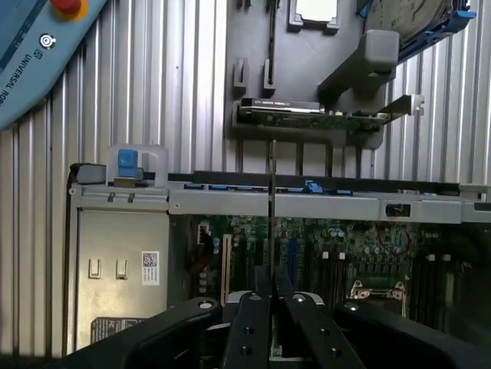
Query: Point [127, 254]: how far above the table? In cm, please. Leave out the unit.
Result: 16.3
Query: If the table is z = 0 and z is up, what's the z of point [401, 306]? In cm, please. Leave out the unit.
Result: 1.6
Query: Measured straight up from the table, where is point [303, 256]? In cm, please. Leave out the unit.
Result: 1.6
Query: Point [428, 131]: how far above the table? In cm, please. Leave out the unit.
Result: 0.0
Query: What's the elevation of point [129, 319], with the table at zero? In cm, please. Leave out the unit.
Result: 16.2
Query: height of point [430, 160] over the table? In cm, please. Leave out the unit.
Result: 0.0
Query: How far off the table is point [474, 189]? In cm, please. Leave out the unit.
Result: 7.9
